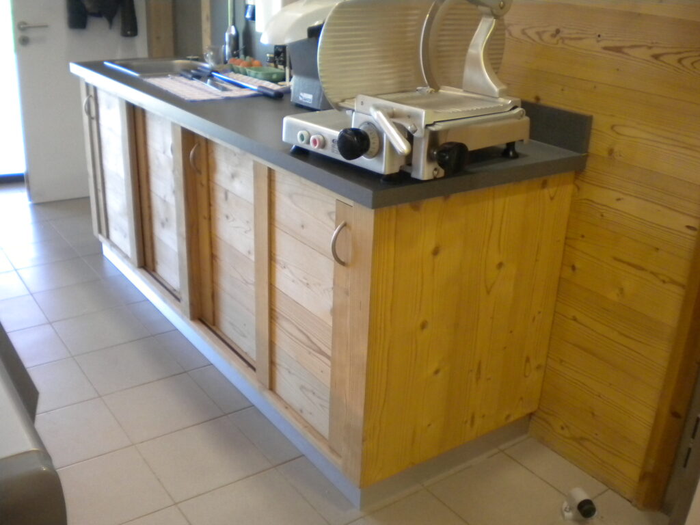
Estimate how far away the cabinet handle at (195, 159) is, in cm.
230.0
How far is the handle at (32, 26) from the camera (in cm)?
370.8
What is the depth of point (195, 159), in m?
2.294
